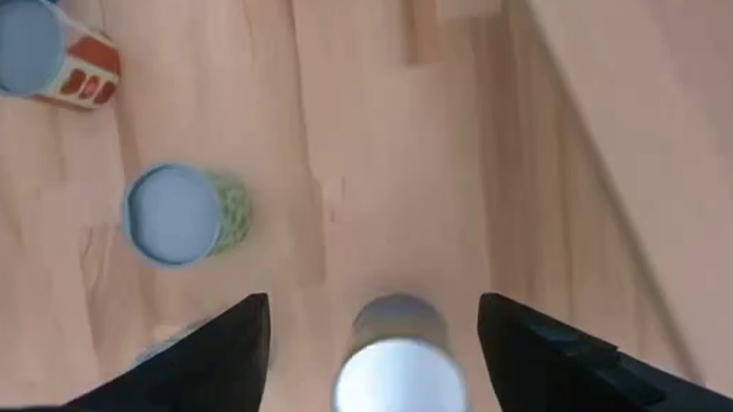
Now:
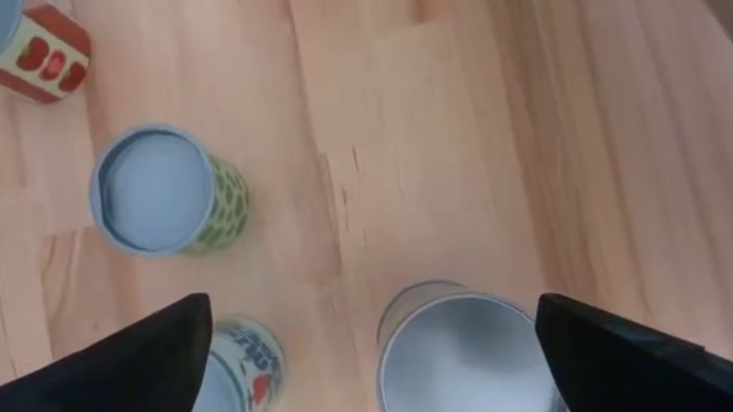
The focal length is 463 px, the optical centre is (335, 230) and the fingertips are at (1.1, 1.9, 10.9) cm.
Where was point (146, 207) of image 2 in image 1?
[166, 228]
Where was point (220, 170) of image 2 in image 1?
[227, 199]
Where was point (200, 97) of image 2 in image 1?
[213, 119]
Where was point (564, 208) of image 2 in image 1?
[517, 236]
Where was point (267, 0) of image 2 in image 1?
[275, 40]
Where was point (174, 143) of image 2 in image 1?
[189, 179]
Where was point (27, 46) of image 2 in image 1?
[69, 77]
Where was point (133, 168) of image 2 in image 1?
[156, 195]
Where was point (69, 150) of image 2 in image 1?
[102, 151]
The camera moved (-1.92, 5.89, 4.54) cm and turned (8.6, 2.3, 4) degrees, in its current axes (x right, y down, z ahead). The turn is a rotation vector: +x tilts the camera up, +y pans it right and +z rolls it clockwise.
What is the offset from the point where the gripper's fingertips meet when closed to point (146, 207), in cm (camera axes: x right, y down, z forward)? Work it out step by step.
Match in image 1: (166, 228)
Lens distortion: small
Corrected for the turn = (166, 228) rotated by (-8.6, -2.3, -4) degrees = (145, 311)
Disparity in y = 311 - 207 = 104 px
Pixels from centre = 311 - 230 = 81 px
Depth = (focal length * move down - pixels from centre * move ahead) / disparity = (463 * 5.89 - 81 * 4.54) / 104 = (2727.07 - 367.74) / 104 = 2359.33 / 104 = 22.7 cm
Right of the camera = (x - centre x) * depth / focal length = (146 - 335) * 22.7 / 463 = -9.3 cm
Down from the camera = (y - centre y) * depth / focal length = (207 - 230) * 22.7 / 463 = -1.1 cm
Offset = (right, down, depth) - fingertips = (-9.3, -1.1, 22.7) - (1.1, 1.9, 10.9) = (-10.4, -3.0, 11.8) cm
Between the fingers? no
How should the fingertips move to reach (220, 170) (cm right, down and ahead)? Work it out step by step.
Match in image 1: (227, 199)
Lens distortion: small
Corrected for the turn = (227, 199) rotated by (-8.6, -2.3, -4) degrees = (207, 277)
Disparity in y = 277 - 170 = 107 px
Pixels from centre = 277 - 230 = 47 px
Depth = (focal length * move down - pixels from centre * move ahead) / disparity = (463 * 5.89 - 47 * 4.54) / 107 = (2727.07 - 213.38) / 107 = 2513.69 / 107 = 23.5 cm
Right of the camera = (x - centre x) * depth / focal length = (220 - 335) * 23.5 / 463 = -5.8 cm
Down from the camera = (y - centre y) * depth / focal length = (170 - 230) * 23.5 / 463 = -3.0 cm
Offset = (right, down, depth) - fingertips = (-5.8, -3.0, 23.5) - (1.1, 1.9, 10.9) = (-6.9, -4.9, 12.6) cm
Between the fingers? no
